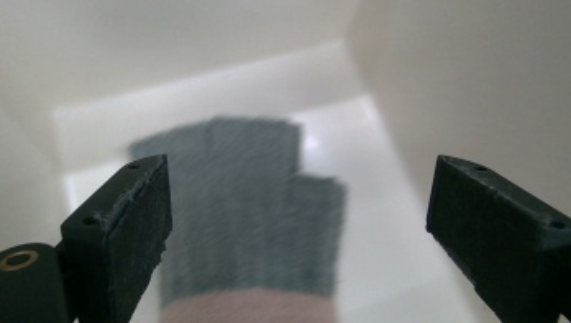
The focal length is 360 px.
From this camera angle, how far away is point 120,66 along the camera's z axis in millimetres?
222

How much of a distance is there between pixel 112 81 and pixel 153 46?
0.037 m

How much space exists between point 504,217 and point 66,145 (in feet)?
0.781

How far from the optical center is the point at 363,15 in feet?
0.792

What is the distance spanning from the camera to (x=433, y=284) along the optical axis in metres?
0.218

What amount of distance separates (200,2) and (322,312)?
0.194 m

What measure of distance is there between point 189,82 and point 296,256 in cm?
13.6

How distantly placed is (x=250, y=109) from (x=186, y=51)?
57 mm

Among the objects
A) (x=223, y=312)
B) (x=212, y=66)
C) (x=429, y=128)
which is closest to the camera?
(x=223, y=312)

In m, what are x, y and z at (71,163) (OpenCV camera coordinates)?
(-0.136, 0.001, 0.218)

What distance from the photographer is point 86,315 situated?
0.066 m

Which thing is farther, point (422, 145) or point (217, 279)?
point (422, 145)

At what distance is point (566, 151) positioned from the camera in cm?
15.0

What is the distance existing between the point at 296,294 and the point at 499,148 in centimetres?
12.9

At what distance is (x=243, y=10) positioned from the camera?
0.222 metres

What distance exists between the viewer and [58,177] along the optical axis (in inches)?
8.37

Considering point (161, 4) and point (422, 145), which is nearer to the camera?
point (161, 4)

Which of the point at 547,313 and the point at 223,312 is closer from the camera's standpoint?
the point at 547,313

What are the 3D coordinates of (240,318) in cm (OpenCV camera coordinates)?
(-2.4, 8.5, 19.1)

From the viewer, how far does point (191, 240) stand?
204 millimetres

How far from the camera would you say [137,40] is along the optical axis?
21.4 centimetres

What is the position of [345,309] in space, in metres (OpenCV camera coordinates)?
(0.034, 0.085, 0.207)

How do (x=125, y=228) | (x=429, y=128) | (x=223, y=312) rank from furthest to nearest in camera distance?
(x=429, y=128) → (x=223, y=312) → (x=125, y=228)
